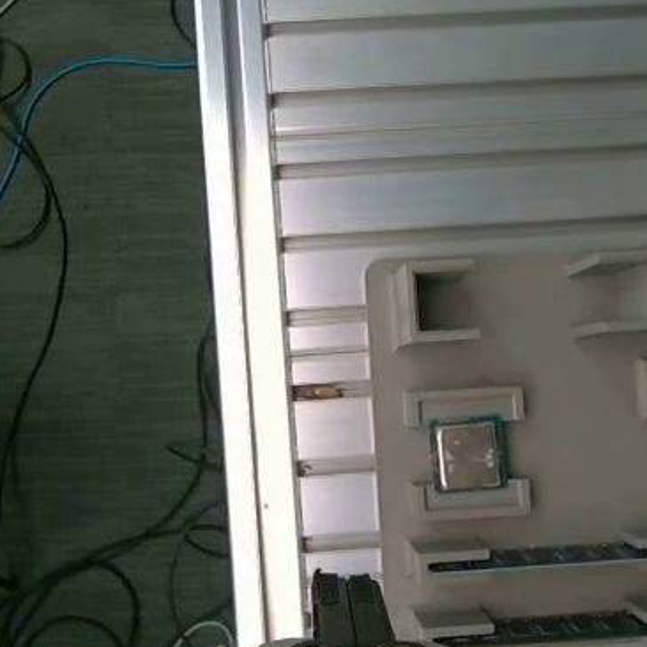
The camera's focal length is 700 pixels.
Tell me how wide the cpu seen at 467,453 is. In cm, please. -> ~3.9 centimeters.
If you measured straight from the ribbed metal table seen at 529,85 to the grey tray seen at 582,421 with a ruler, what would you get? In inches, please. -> ~7.3 inches.
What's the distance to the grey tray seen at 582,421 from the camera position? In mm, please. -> ~367 millimeters.
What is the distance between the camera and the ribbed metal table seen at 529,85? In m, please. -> ~0.384 meters.
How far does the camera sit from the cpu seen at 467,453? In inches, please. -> ~13.8 inches.
